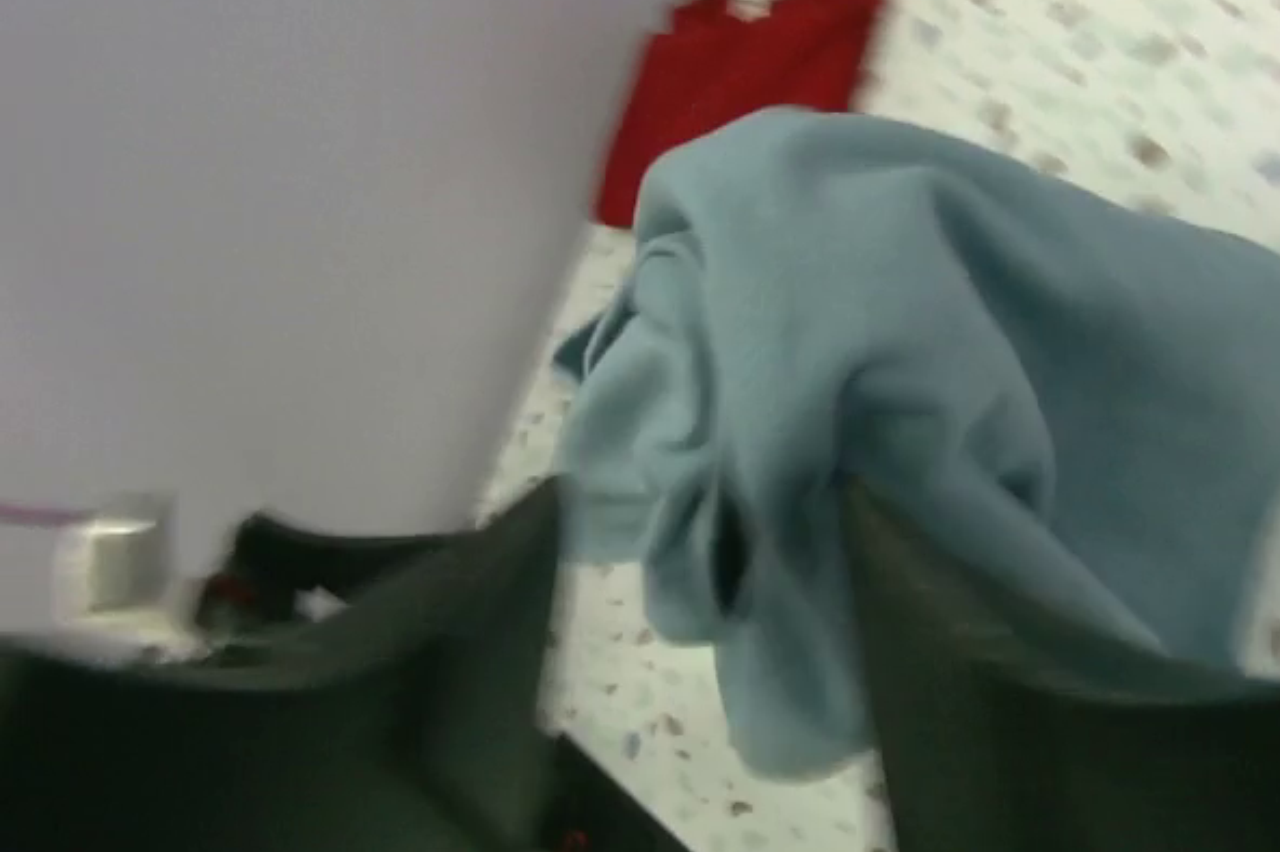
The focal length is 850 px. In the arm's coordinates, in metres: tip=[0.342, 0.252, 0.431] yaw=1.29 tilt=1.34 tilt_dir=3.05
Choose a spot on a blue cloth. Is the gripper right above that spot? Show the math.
Blue cloth: at (790, 331)
Where the gripper would land: (703, 497)
Gap right in the picture ≈ 0.022 m
Gap up in the picture ≈ 0.023 m
Picture right, in the arm's axes = (cos(yaw), sin(yaw)) = (cos(1.29), sin(1.29)) = (0.277, 0.961)
Picture up, in the arm's axes = (-sin(yaw), cos(yaw)) = (-0.961, 0.277)
Move = gap right × picture right + gap up × picture up = 0.022 × (0.277, 0.961) + 0.023 × (-0.961, 0.277) = (-0.016, 0.028) m
New position = tip + move = (0.342, 0.252) + (-0.016, 0.028) = (0.326, 0.280) m
Length of the move = √((-0.016)² + 0.028²) = 0.032 m
Lined up (within 0.02 m)? 0.032 ≥ 0.02, so no
